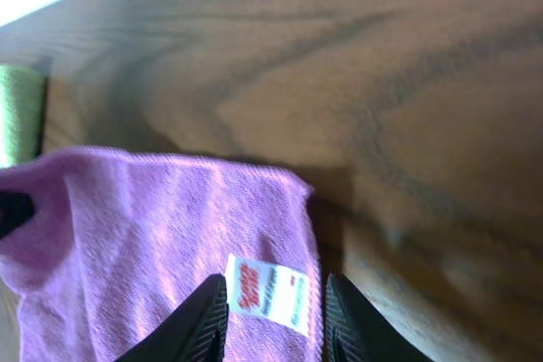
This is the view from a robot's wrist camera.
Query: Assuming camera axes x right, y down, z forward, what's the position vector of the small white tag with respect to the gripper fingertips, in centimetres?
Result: (-0.2, 0.9, 3.8)
